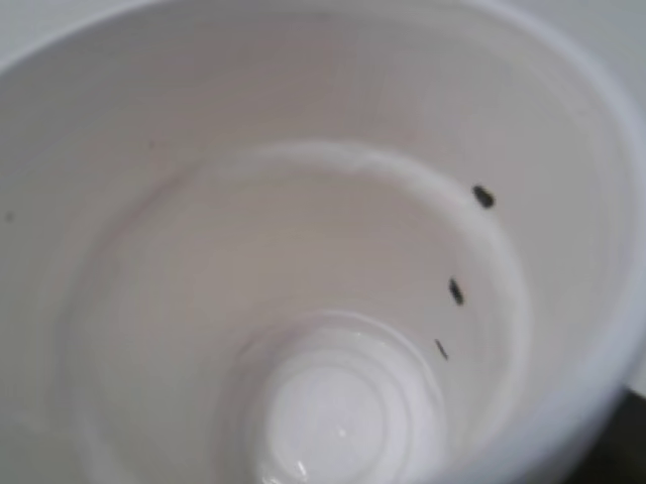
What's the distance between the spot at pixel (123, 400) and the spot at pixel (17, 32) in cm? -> 20.7
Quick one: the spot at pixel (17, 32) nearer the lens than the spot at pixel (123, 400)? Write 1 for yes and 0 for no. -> 0
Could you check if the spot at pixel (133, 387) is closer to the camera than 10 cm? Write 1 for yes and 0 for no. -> 1
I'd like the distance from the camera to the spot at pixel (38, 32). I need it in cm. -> 21.5
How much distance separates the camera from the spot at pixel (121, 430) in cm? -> 7.7
